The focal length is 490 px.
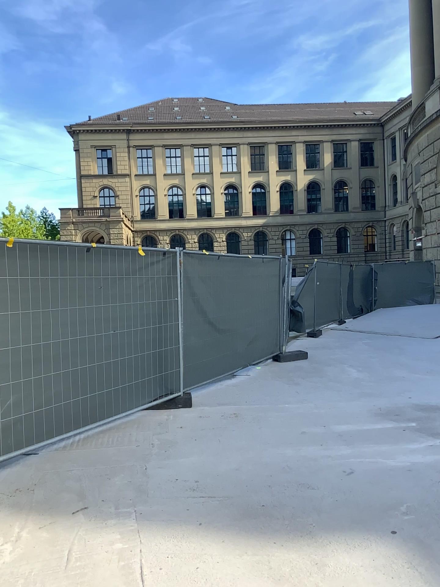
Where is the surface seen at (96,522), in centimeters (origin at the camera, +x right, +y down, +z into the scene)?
(-80, 154, 318)

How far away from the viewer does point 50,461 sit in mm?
4219

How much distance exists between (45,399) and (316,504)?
262 cm

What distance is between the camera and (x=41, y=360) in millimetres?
4594

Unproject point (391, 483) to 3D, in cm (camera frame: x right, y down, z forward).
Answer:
(132, 150, 371)

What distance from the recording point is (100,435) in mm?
4859

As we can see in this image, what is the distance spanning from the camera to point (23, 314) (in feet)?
14.8

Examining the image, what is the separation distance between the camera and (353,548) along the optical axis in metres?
2.86

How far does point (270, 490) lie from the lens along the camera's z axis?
11.9 feet

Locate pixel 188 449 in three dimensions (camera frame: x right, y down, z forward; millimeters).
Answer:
(-286, 1491, 4477)

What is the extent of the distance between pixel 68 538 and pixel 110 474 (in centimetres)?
95

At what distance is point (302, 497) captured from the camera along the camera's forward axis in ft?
11.5

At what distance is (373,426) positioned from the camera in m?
4.97

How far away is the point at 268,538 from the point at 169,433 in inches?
82.7

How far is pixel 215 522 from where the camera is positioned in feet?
10.4
